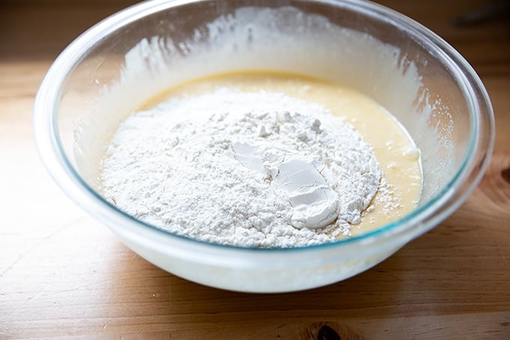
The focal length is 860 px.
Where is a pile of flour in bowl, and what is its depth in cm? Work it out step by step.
Pixel: (241, 169)
Edges: (103, 160), (380, 178)
Size in the image = sqrt((380 - 103)^2 + (178 - 160)^2) = 278 px
True size ≈ 14.4 cm
Distance = focal length * true size / size in the image = 860 * 14.4 / 278 = 44.5 cm
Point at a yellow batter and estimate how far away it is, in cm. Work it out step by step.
Pixel: (350, 109)
Edges: (202, 78), (420, 179)
Size in the image = sqrt((420 - 202)^2 + (179 - 78)^2) = 240 px
True size ≈ 14.1 cm
Distance = focal length * true size / size in the image = 860 * 14.1 / 240 = 50.5 cm
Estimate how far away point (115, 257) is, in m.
0.44
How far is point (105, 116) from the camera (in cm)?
49.2
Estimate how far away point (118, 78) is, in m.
0.51
